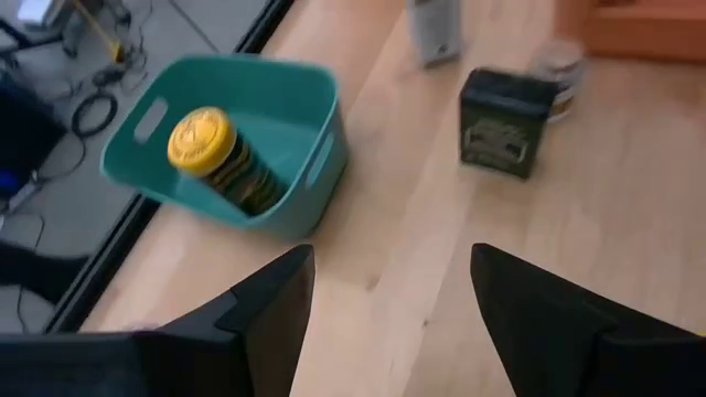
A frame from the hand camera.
Input: How far does the hand have to reach forward to get level with the yellow-topped jar at column 210, row 152? No need to be exact.
Output: 139 millimetres
Input: For alignment with the yellow-topped jar at column 210, row 152, is a left correction of the hand required? True or false?
Output: true
Input: Hand frame: the yellow-topped jar at column 210, row 152's up/down offset from the tool axis? No need to be exact.
Output: 5 millimetres up
